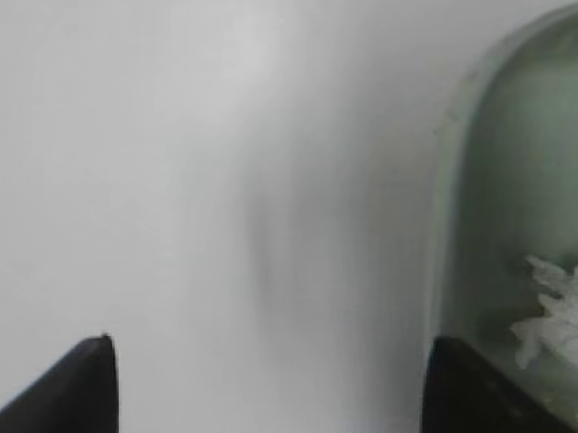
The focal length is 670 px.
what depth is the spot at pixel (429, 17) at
That's 232 millimeters.
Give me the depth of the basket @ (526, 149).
241 millimeters, roughly.
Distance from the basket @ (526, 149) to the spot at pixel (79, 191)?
It comes to 165 millimeters.
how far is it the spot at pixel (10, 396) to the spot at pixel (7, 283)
I get 51 millimeters.
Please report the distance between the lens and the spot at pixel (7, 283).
Somewhere near 267 millimeters.
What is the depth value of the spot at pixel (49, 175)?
The depth is 255 millimeters.
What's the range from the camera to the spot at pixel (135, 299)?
I'd estimate 266 millimeters.
